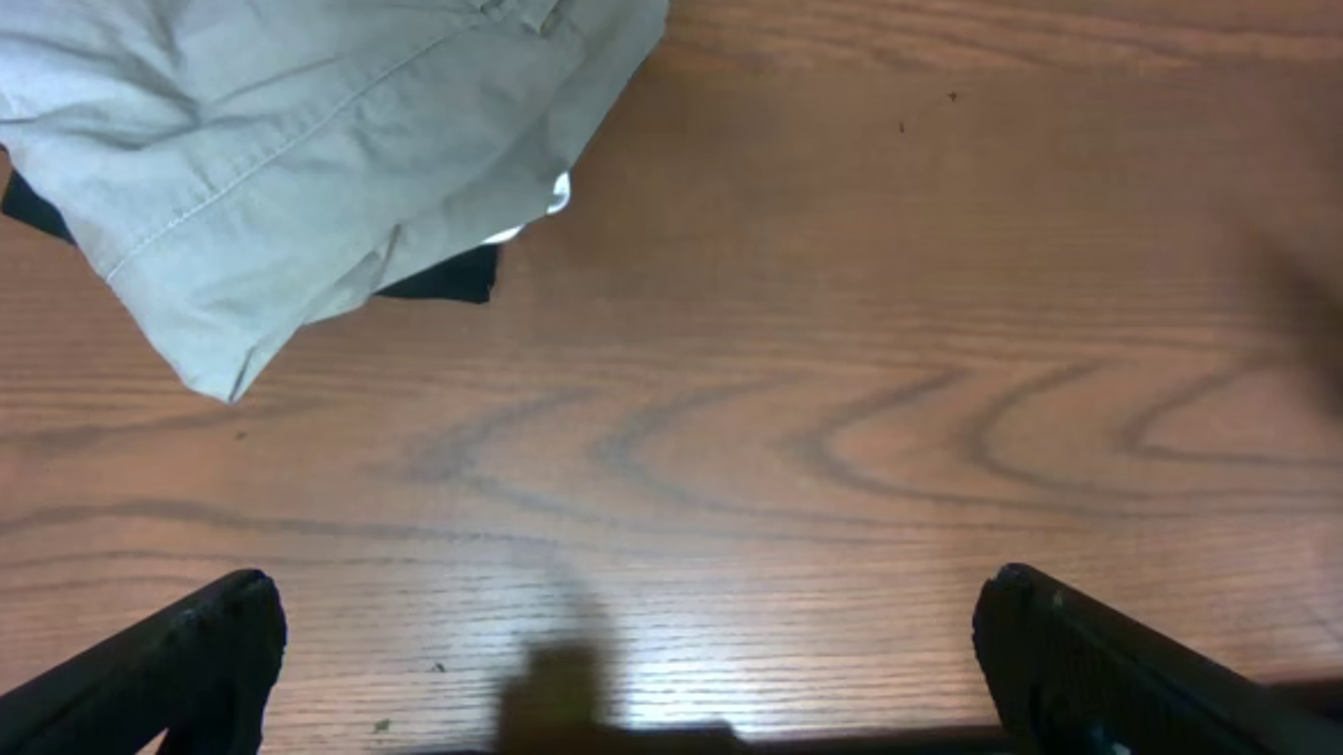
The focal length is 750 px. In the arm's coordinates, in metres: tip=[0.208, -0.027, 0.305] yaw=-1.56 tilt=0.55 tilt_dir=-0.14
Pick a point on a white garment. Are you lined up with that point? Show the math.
White garment: at (293, 106)
Spot straight below the gripper: (577, 454)
Error right in the image ~ -0.111 m
Error up in the image ~ 0.138 m
Image right, in the arm's axes = (cos(yaw), sin(yaw)) = (cos(-1.56), sin(-1.56)) = (0.011, -1.000)
Image up, in the arm's axes = (-sin(yaw), cos(yaw)) = (1.000, 0.011)
Move = error right * image right + error up * image up = -0.111 * (0.011, -1.000) + 0.138 * (1.000, 0.011) = (0.137, 0.113) m
New position = tip + move = (0.208, -0.027) + (0.137, 0.113) = (0.345, 0.086) m
Distance to move = sqrt(0.137**2 + 0.113**2) = 0.178 m
Lined up (within 0.02 m)? 0.178 >= 0.02, so no
